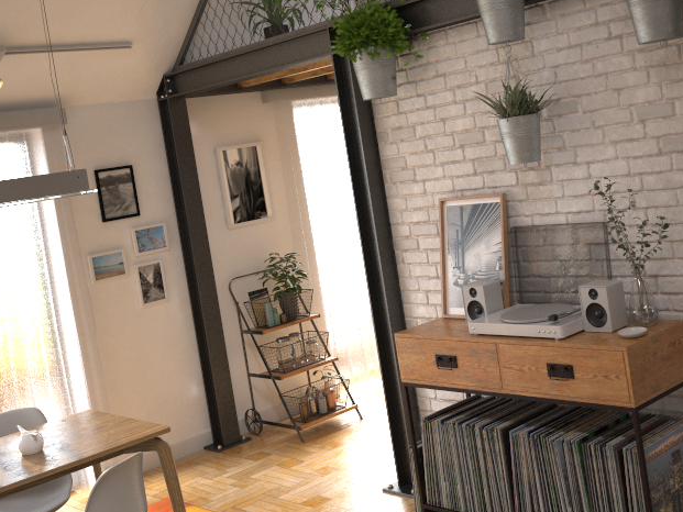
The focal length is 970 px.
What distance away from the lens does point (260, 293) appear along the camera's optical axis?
6839mm

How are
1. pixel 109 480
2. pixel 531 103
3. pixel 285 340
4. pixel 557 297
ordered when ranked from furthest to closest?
pixel 285 340
pixel 557 297
pixel 531 103
pixel 109 480

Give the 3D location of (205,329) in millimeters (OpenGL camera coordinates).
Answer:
(-897, -477, -6543)

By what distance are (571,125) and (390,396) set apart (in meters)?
1.89

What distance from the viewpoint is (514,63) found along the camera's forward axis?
14.1 feet

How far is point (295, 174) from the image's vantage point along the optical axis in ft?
23.7

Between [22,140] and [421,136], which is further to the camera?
[22,140]

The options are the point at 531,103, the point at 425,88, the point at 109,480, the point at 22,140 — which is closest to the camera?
the point at 109,480

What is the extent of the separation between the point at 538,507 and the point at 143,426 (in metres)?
1.77

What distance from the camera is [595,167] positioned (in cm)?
408

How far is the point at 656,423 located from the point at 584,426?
287mm

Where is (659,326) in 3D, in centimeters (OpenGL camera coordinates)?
(126, -28, -384)

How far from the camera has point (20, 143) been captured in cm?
587

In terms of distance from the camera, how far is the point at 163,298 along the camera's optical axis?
6515 mm

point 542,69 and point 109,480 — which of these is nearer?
point 109,480

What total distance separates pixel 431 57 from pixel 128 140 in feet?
8.22

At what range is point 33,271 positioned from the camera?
5.96 metres

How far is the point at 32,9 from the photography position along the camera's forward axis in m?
5.35

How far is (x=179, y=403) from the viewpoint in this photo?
6.61 meters

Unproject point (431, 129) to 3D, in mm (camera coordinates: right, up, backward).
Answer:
(445, 627, -4766)

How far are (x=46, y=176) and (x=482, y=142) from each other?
6.53ft

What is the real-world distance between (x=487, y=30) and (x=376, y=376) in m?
4.01

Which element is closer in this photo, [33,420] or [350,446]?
[33,420]
